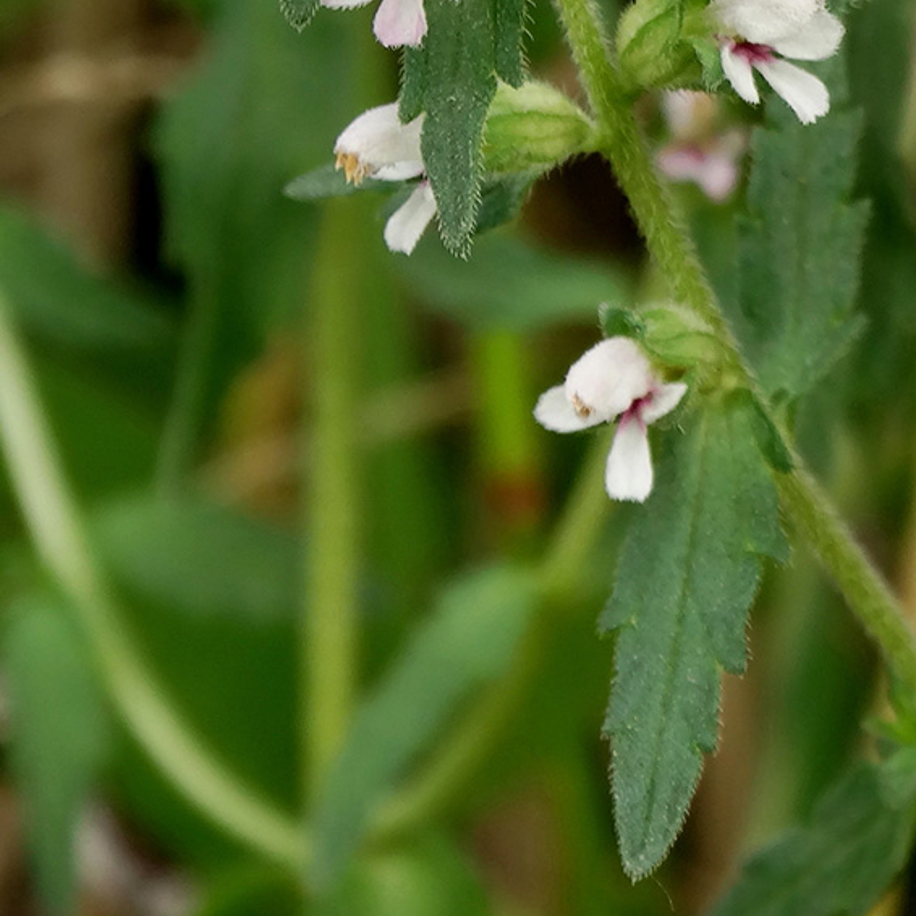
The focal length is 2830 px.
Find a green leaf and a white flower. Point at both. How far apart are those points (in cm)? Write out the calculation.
Green leaf: at (685, 620), depth ≈ 16.5 cm
White flower: at (617, 402), depth ≈ 16.1 cm
Gap across the image ≈ 1.4 cm
Depth gap = 16.5 - 16.1 = 0.4 cm
Straight-line distance = sqrt(gap across the image^2 + depth gap^2) = sqrt(1.4^2 + 0.4^2) = 1.5 cm
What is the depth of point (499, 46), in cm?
15.8
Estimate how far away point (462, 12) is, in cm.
15.9
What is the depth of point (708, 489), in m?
0.17
